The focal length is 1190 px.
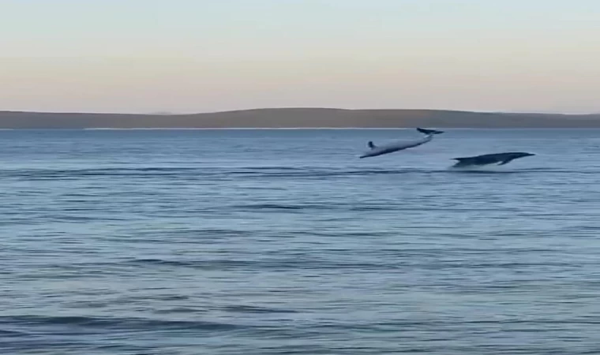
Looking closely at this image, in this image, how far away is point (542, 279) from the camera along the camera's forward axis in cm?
2273

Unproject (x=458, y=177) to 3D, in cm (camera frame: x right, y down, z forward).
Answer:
(891, 2, 6700)

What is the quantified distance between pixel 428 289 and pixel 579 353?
17.1ft

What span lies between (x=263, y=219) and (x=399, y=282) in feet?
50.2

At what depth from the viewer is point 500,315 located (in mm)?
19047

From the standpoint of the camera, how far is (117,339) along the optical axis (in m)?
17.5

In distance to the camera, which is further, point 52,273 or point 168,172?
point 168,172

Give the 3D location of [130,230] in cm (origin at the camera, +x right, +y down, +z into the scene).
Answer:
(-479, 151, 3366)

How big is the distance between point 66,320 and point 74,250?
9439 mm

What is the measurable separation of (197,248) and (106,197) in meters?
20.7

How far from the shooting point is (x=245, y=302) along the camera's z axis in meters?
20.3

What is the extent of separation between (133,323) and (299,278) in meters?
5.12

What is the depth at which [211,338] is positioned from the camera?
1756cm

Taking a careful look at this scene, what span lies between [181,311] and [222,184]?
4034 centimetres

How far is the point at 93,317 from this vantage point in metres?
19.0

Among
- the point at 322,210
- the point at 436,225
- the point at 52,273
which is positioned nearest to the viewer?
the point at 52,273

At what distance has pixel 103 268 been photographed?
2456 centimetres

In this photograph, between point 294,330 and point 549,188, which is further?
point 549,188

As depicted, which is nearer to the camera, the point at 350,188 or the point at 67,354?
the point at 67,354

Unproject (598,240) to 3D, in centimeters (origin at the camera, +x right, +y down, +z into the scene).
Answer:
(743, 157, 2969)

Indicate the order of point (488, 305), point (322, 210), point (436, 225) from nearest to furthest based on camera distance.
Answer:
point (488, 305)
point (436, 225)
point (322, 210)

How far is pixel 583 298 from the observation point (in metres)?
20.5

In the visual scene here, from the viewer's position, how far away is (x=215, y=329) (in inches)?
713
